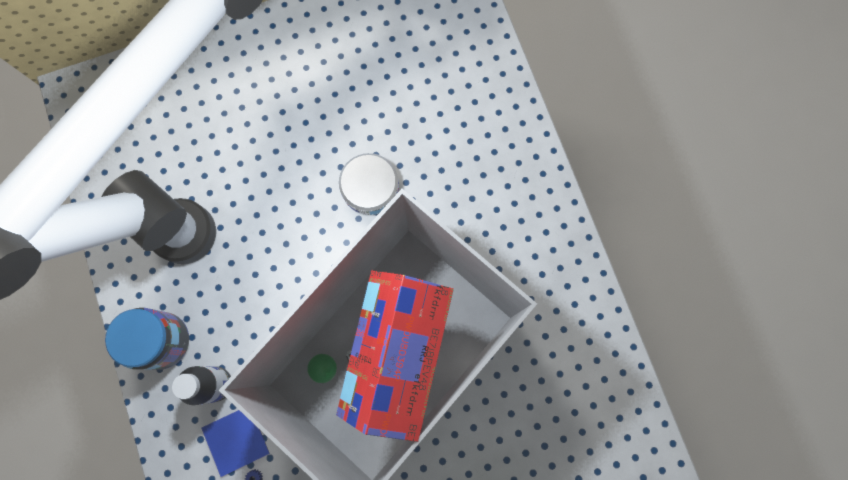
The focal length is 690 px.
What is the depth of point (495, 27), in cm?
106.4
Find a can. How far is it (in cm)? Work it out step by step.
Location: (368, 183)
Edges: (347, 204), (389, 161)
Size in the image = √((389 - 347)² + (204 - 161)²) = 60 px
True size ≈ 8.6 cm
Depth = focal length × true size / size in the image = 690 × 8.6 / 60 = 98.9 cm
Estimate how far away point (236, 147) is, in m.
1.034
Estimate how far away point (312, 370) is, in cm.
93.4
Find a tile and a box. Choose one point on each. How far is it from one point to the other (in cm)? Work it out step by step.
Tile: at (234, 442), depth ≈ 95.3 cm
Box: at (394, 356), depth ≈ 72.5 cm
Difference across the image ≈ 27.8 cm
Depth difference = 95.3 - 72.5 = 22.8 cm
Straight-line distance = √(difference across the image² + depth difference²) = √(27.8² + 22.8²) = 36.0 cm
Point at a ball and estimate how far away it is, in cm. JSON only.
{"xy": [322, 368], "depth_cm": 93.2}
